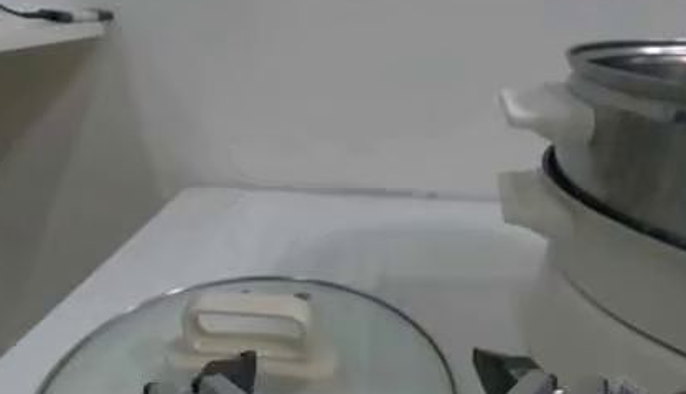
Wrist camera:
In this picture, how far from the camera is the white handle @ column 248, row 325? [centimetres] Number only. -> 35.3
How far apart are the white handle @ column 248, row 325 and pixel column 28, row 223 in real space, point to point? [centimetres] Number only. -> 63.9
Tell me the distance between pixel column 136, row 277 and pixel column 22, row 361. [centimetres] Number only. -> 13.8
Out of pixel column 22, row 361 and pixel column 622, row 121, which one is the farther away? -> pixel column 22, row 361
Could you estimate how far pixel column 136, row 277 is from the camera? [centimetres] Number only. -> 52.1
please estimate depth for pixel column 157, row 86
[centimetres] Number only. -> 72.6
